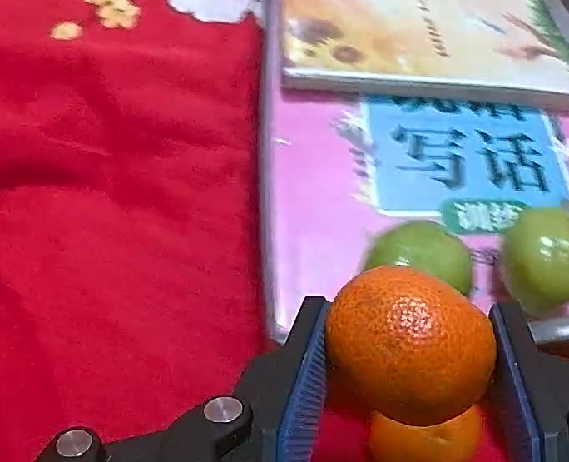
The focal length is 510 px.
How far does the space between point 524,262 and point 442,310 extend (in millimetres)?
109

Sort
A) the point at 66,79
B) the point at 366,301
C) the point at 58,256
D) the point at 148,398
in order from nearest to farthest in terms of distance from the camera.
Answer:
the point at 366,301 < the point at 148,398 < the point at 58,256 < the point at 66,79

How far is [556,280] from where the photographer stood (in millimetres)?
183

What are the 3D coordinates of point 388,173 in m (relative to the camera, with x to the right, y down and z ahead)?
(0.050, -0.028, 0.242)

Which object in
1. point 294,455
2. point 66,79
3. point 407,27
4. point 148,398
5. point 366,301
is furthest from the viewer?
point 407,27

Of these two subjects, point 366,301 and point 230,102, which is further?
point 230,102

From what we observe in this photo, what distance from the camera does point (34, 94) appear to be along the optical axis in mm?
245

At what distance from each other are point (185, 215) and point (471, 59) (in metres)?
0.187

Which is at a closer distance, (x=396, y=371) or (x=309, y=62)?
(x=396, y=371)

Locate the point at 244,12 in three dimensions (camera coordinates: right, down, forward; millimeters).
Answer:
(-30, -131, 294)

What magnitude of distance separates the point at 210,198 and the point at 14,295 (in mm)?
101

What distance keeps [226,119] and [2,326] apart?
145 mm

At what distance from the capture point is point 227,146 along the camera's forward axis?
24.3 centimetres

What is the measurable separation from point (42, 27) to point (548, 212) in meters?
0.288

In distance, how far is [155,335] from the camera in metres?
0.198

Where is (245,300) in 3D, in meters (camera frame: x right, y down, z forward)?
(-0.016, 0.028, 0.208)

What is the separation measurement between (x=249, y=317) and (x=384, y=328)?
0.361 ft

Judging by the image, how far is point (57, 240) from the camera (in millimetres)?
220

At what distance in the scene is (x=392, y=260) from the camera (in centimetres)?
17.6

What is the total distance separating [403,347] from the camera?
9.8 cm

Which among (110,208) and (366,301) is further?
(110,208)

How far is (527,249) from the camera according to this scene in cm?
19.1

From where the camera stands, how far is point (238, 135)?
0.810 feet
